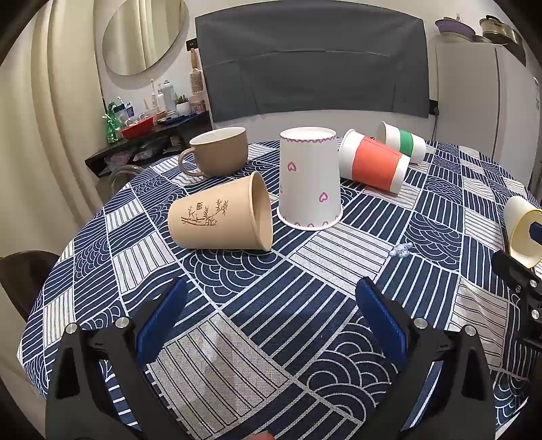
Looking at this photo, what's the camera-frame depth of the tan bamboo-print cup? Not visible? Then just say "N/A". 160 millimeters.
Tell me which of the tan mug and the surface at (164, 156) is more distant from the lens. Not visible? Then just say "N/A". The surface at (164, 156).
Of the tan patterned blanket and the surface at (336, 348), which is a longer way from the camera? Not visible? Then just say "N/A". N/A
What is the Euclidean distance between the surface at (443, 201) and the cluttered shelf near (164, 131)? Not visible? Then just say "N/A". 903 millimeters.
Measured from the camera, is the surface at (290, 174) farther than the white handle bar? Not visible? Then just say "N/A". N/A
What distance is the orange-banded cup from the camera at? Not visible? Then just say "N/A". 231 millimeters.
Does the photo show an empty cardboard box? No.
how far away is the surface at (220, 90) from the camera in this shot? 844 millimeters.
